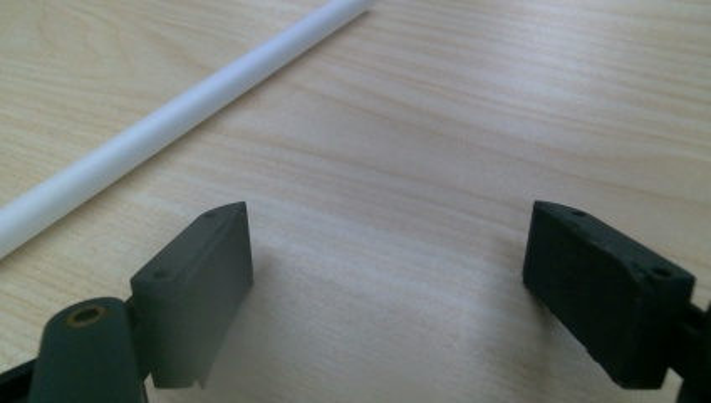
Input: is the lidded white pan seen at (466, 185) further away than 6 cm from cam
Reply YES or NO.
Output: Not in this picture
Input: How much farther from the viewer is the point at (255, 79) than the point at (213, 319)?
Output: 7.0 cm
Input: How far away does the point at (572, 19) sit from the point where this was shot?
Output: 16.1 cm
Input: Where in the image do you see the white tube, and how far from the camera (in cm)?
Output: (168, 121), 12.6 cm
